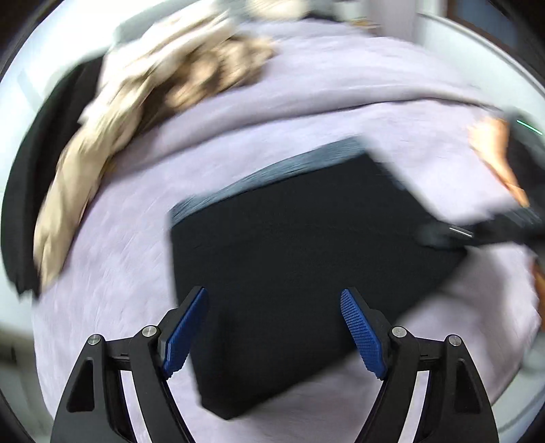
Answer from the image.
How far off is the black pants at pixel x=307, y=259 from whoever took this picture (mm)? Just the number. 174
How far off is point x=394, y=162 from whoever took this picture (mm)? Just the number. 260
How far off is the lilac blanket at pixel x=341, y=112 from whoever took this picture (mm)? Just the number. 307
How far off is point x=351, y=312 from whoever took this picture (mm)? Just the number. 104
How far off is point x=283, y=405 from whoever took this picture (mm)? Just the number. 138
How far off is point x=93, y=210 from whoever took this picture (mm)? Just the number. 272
